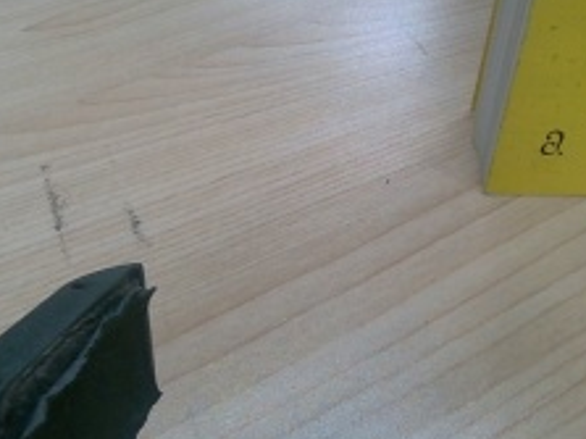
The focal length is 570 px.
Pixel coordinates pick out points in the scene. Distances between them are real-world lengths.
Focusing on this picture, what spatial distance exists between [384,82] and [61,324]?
0.162 metres

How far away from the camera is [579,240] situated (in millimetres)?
159

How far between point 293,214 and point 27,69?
4.99 inches

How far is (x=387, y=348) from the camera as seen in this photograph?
143 millimetres

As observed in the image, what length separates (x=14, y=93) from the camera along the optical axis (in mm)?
219

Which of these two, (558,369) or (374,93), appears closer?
(558,369)

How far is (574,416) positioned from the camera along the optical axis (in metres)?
0.129

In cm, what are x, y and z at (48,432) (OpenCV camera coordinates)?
(-2.7, 2.4, 6.4)

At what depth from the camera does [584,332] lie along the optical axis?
0.464 feet

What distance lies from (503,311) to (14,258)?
0.139 meters

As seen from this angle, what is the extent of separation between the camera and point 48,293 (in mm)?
163

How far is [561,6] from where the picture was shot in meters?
0.130

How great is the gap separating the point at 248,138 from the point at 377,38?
0.071 m

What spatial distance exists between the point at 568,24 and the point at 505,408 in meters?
0.093

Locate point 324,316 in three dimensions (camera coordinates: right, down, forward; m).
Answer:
(0.009, 0.026, 0.150)

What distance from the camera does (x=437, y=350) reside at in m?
0.142

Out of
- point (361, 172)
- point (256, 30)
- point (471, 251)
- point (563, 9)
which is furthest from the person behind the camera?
point (256, 30)

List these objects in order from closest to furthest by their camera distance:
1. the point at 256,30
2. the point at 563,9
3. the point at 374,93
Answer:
the point at 563,9 < the point at 374,93 < the point at 256,30

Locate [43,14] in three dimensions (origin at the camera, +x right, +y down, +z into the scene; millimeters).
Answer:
(-103, -85, 251)

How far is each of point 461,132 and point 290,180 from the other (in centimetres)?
6.0

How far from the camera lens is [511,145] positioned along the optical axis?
15.9 cm

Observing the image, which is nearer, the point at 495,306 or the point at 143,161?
the point at 495,306

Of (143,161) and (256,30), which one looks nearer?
(143,161)
